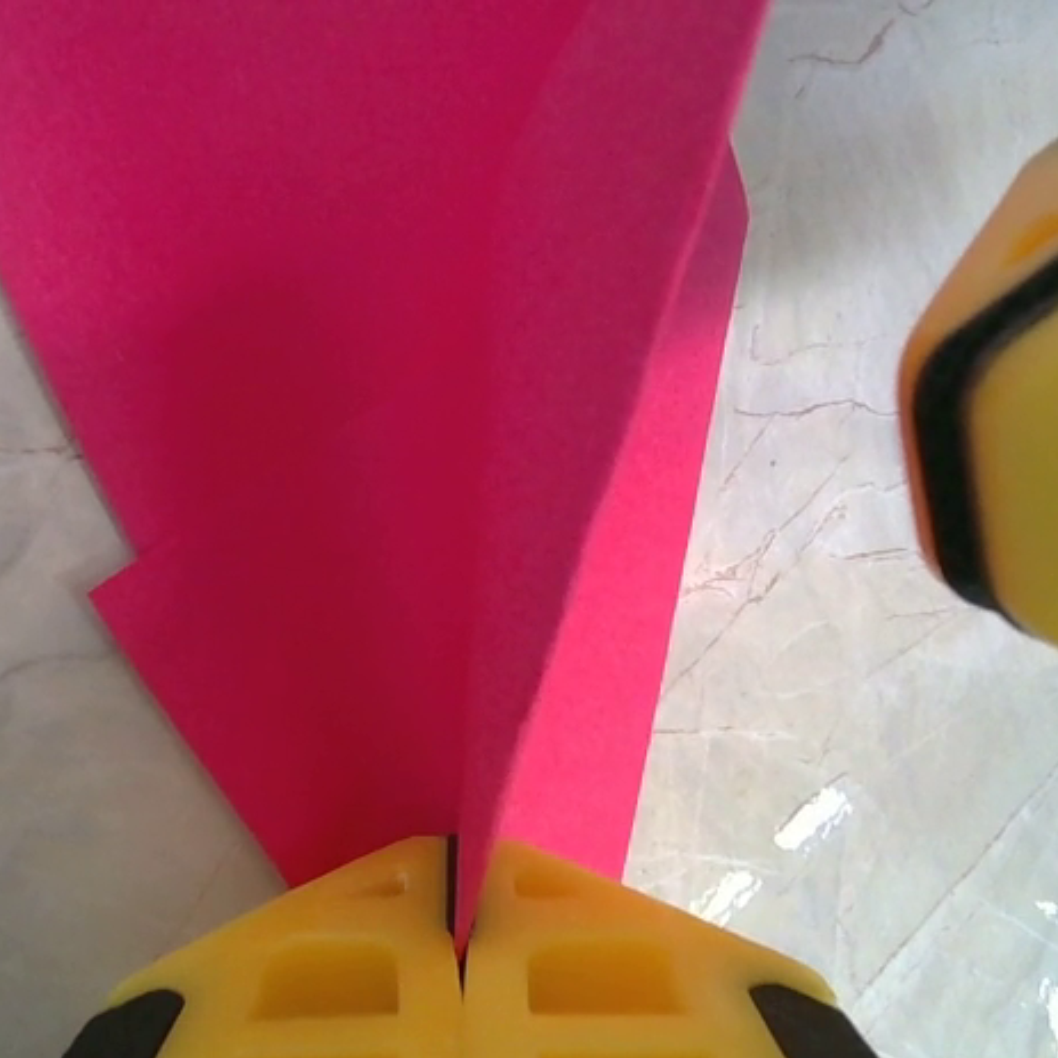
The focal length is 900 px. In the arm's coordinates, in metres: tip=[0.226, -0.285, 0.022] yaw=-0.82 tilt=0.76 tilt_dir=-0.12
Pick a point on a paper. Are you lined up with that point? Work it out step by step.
Paper: at (339, 263)
Where the gripper would land, going straight down: (431, 874)
Error right in the picture ≈ -0.014 m
Error up in the picture ≈ 0.063 m
Picture right, in the arm's axes = (cos(yaw), sin(yaw)) = (cos(-0.82), sin(-0.82)) = (0.682, -0.731)
Picture up, in the arm's axes = (-sin(yaw), cos(yaw)) = (0.731, 0.682)
Move = error right × picture right + error up × picture up = -0.014 × (0.682, -0.731) + 0.063 × (0.731, 0.682) = (0.037, 0.053) m
New position = tip + move = (0.226, -0.285) + (0.037, 0.053) = (0.263, -0.232) m
Distance to move = √(0.037² + 0.053²) = 0.065 m
Lined up (within 0.02 m)? 0.065 ≥ 0.02, so no
